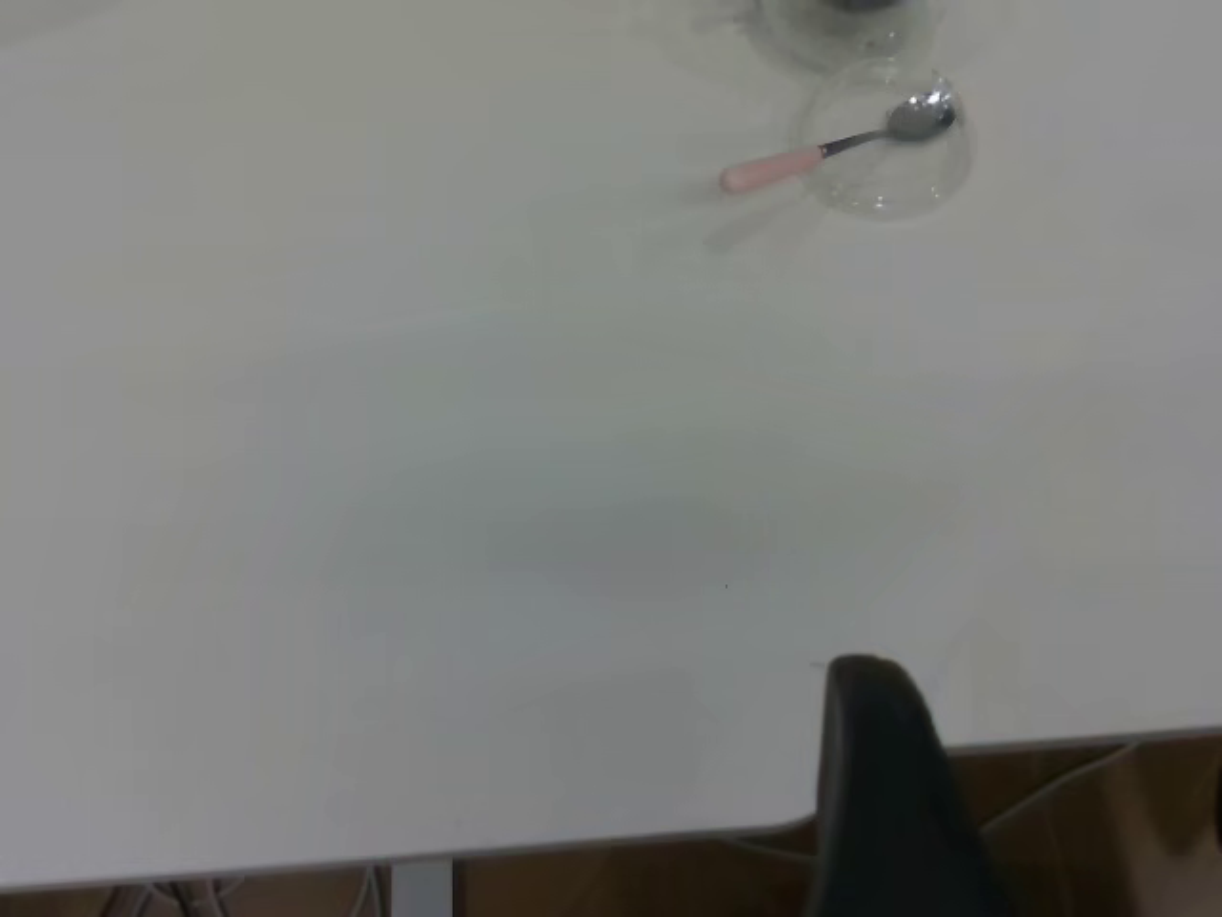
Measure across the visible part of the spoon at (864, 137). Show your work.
True size ≈ 12.4 cm
Opposite edges: (738, 192), (955, 99)
Apparent size = √((955 − 738)² + (192 − 99)²) = 236 px
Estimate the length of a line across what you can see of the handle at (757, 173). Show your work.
True size ≈ 5.2 cm
Opposite edges: (720, 183), (823, 157)
Apparent size = √((823 − 720)² + (183 − 157)²) = 106 px
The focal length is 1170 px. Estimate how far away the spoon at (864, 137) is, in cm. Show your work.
Distance from the camera = focal length × true size ÷ apparent size = 1170 × 12.4 ÷ 236 = 61.5 cm
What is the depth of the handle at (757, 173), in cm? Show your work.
Distance from the camera = focal length × true size ÷ apparent size = 1170 × 5.2 ÷ 106 = 57.4 cm
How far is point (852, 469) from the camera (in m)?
0.504
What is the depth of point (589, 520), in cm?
49.4
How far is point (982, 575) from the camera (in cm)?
48.2
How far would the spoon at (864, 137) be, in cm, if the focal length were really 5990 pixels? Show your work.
Distance from the camera = focal length × true size ÷ apparent size = 5990 × 12.4 ÷ 236 = 314.7 cm
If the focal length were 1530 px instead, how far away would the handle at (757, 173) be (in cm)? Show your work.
Distance from the camera = focal length × true size ÷ apparent size = 1530 × 5.2 ÷ 106 = 75.1 cm
